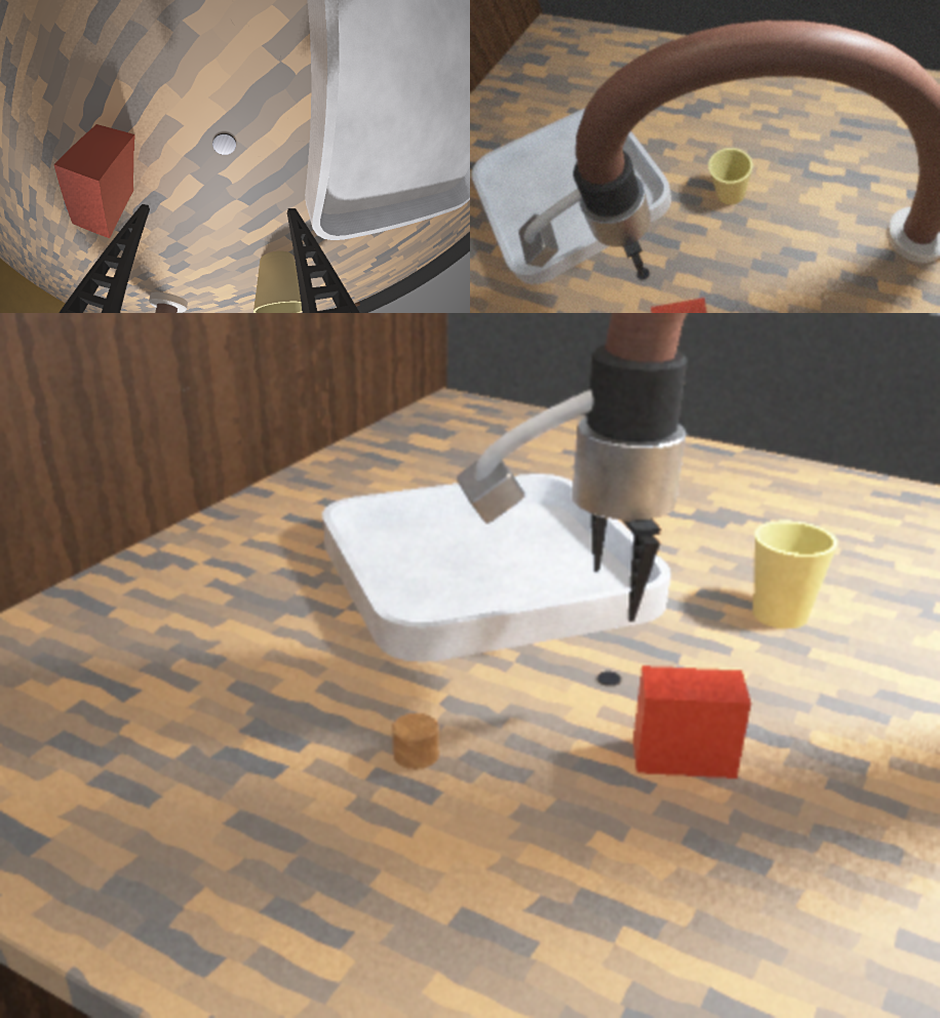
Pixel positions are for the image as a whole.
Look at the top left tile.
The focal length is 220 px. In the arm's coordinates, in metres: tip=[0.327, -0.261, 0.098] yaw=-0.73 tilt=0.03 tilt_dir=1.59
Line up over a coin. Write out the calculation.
Coin: pixel (224, 144)
Where the gripper would land: (225, 141)
Offset right in the picture ≈ -0.002 m
Offset up in the picture ≈ -0.003 m
Picture right, in the arm's axes = (cos(yaw), sin(yaw)) = (cos(-0.73), sin(-0.73)) = (0.745, -0.667)
Picture up, in the arm's axes = (-sin(yaw), cos(yaw)) = (0.667, 0.745)
Move = offset right × picture right + offset up × picture up = -0.002 × (0.745, -0.667) + (-0.003) × (0.667, 0.745) = (-0.003, -0.001) m
New position = tip + move = (0.327, -0.261) + (-0.003, -0.001) = (0.324, -0.262) m
Distance to move = √((-0.003)² + (-0.001)²) = 0.003 m
Lined up before the move (within 0.02 m)? 0.003 < 0.02, so yes
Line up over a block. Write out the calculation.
Block: pixel (98, 179)
Where the gripper would land: (225, 141)
Offset right in the picture ≈ -0.085 m
Offset up in the picture ≈ 0.005 m (measured in the arm's xy plane; from this camera angle, the point appears below the landing spot)
Picture right, in the arm's axes = (cos(yaw), sin(yaw)) = (cos(-0.73), sin(-0.73)) = (0.745, -0.667)
Picture up, in the arm's axes = (-sin(yaw), cos(yaw)) = (0.667, 0.745)
Move = offset right × picture right + offset up × picture up = -0.085 × (0.745, -0.667) + 0.005 × (0.667, 0.745) = (-0.060, 0.060) m
New position = tip + move = (0.327, -0.261) + (-0.060, 0.060) = (0.267, -0.201) m
Distance to move = √((-0.060)² + 0.060²) = 0.085 m
Lined up before the move (within 0.02 m)? 0.085 ≥ 0.02, so no
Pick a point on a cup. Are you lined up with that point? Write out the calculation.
Cup: pixel (277, 286)
Where the gripper would land: (225, 141)
Offset right in the picture ≈ 0.062 m
Offset up in the picture ≈ -0.164 m
Picture right, in the arm's axes = (cos(yaw), sin(yaw)) = (cos(-0.73), sin(-0.73)) = (0.745, -0.667)
Picture up, in the arm's axes = (-sin(yaw), cos(yaw)) = (0.667, 0.745)
Move = offset right × picture right + offset up × picture up = 0.062 × (0.745, -0.667) + (-0.164) × (0.667, 0.745) = (-0.063, -0.164) m
New position = tip + move = (0.327, -0.261) + (-0.063, -0.164) = (0.264, -0.425) m
Distance to move = √((-0.063)² + (-0.164)²) = 0.176 m
Lined up (within 0.02 m)? 0.176 ≥ 0.02, so no
